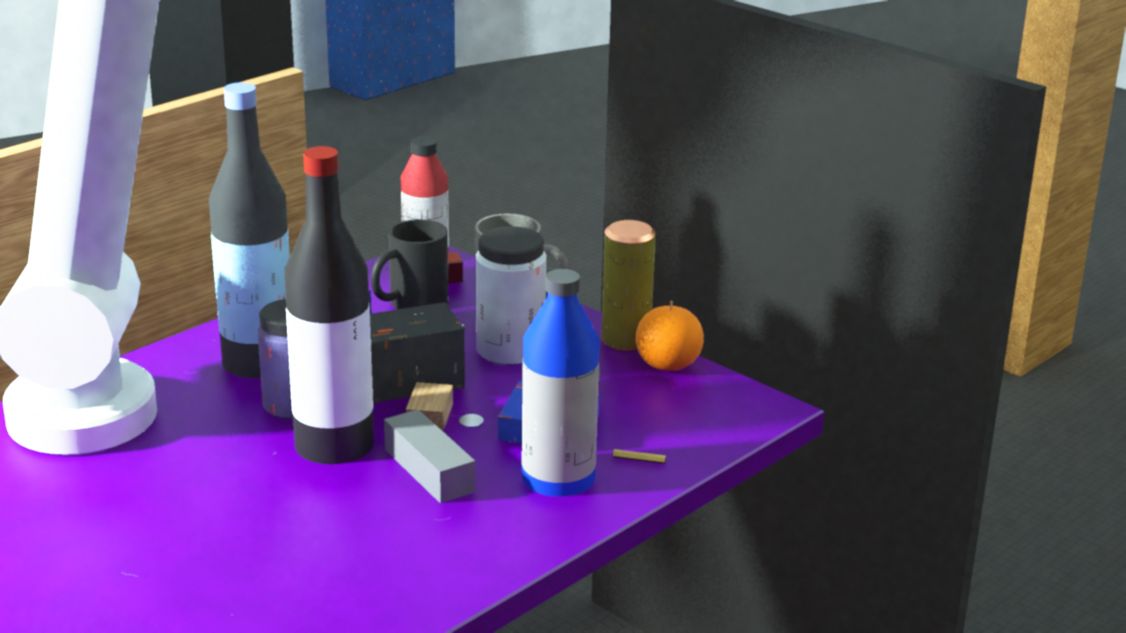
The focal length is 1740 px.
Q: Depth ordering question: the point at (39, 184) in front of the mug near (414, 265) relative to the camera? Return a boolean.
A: true
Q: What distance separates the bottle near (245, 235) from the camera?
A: The camera is 5.6 ft from the bottle near (245, 235).
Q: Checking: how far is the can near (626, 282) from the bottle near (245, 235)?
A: About 1.3 ft.
